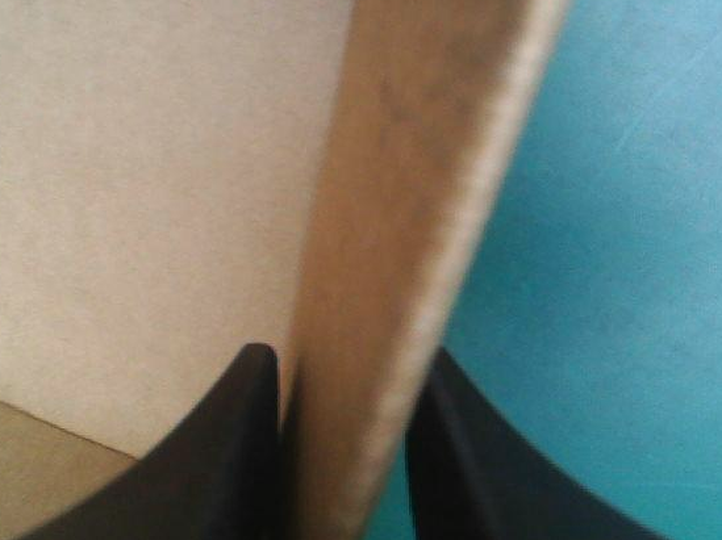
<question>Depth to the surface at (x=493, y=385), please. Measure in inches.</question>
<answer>6.6 inches.</answer>
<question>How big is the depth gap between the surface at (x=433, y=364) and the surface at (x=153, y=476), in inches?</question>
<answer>1.4 inches.</answer>
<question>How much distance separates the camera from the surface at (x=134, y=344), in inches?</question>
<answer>7.2 inches.</answer>
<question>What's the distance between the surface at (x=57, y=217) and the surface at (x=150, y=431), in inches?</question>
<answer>2.6 inches.</answer>
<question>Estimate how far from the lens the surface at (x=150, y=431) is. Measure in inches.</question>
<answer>7.5 inches.</answer>
